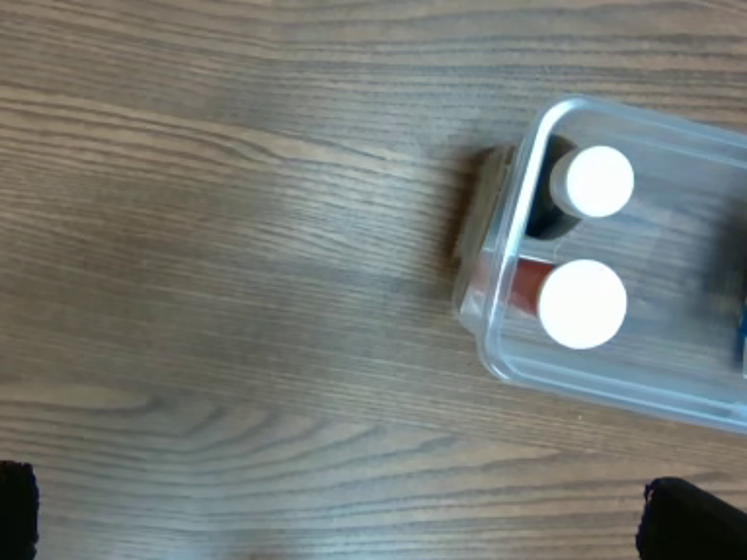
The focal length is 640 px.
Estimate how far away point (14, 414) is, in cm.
36.4
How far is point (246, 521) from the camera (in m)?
0.382
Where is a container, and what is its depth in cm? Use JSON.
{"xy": [677, 242], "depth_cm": 39.1}
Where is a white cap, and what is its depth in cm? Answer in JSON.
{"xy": [582, 299], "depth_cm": 24.3}
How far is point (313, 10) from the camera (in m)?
0.359
